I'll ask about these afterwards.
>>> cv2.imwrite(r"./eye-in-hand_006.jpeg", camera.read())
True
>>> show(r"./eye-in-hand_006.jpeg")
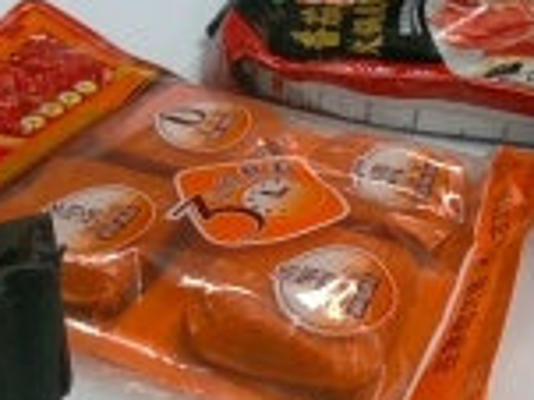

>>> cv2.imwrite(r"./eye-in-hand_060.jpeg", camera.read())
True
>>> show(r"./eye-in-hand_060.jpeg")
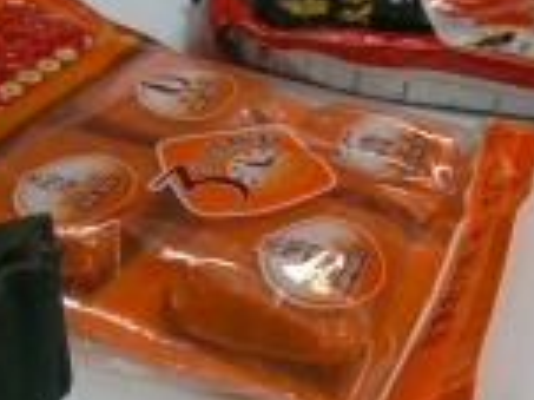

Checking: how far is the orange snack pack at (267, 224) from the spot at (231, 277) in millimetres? 23 mm
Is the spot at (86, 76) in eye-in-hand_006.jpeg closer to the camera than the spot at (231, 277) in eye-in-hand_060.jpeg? no
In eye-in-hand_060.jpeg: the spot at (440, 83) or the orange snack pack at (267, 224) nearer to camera the orange snack pack at (267, 224)
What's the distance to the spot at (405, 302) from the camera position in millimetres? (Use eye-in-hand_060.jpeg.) 214 mm
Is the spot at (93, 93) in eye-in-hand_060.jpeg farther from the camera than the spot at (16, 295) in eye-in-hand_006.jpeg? yes
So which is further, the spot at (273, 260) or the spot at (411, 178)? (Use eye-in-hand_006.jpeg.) the spot at (411, 178)
